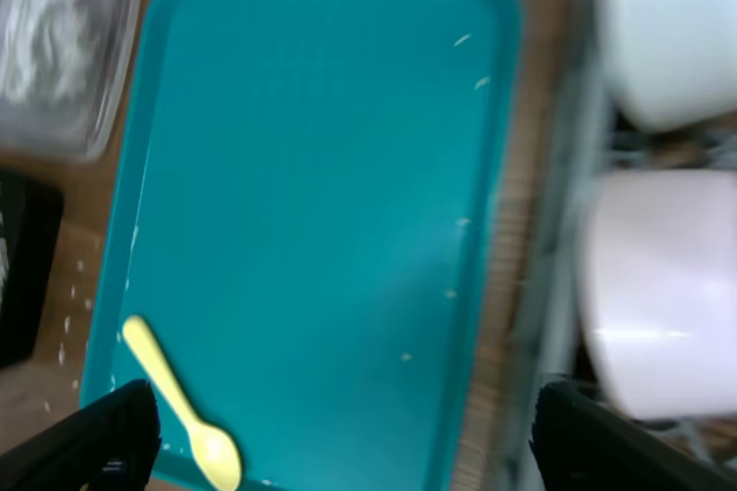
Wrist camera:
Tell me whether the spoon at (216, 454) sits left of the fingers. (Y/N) Y
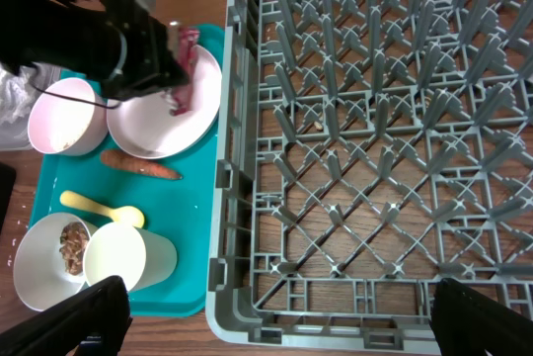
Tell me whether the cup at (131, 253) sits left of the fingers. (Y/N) Y
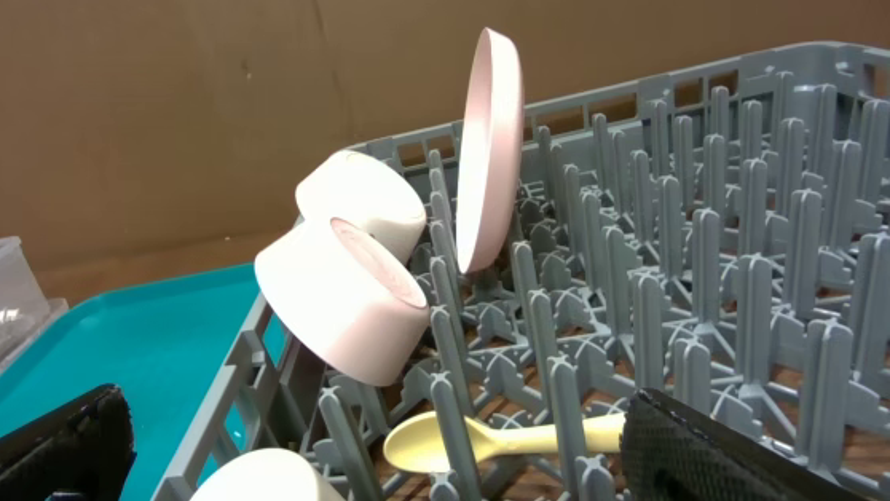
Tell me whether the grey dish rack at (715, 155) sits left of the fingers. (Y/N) N
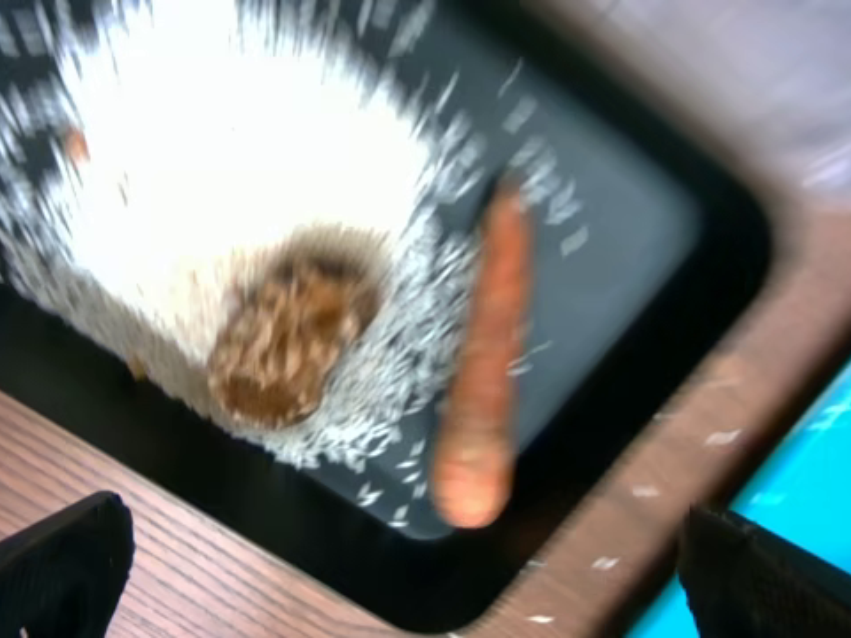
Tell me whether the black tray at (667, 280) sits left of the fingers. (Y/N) N
